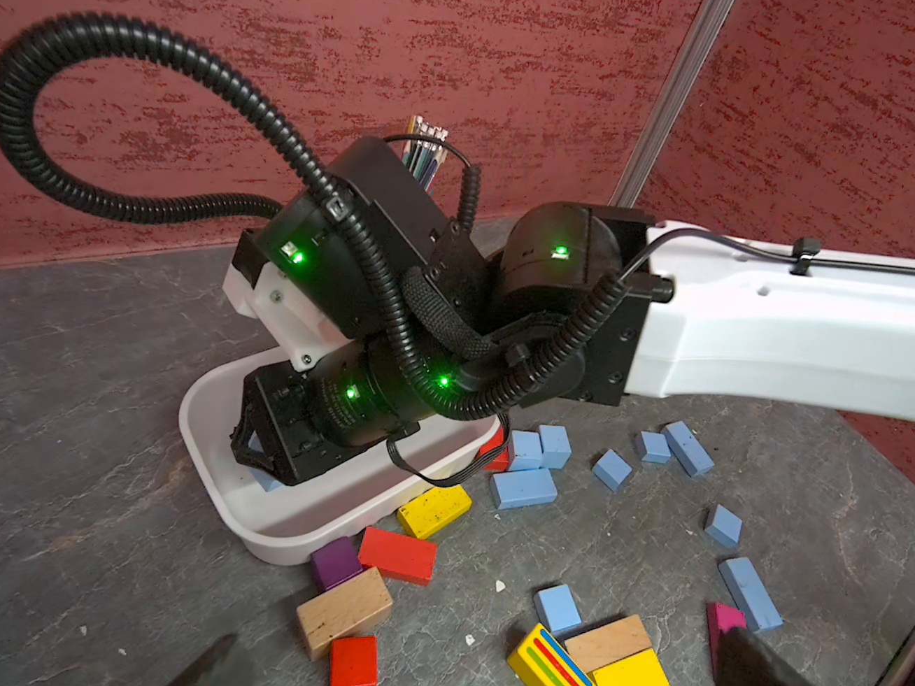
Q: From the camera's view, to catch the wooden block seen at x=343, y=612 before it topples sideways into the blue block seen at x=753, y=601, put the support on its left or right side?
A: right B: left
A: A
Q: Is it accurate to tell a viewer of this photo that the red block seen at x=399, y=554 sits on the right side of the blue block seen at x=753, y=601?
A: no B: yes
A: A
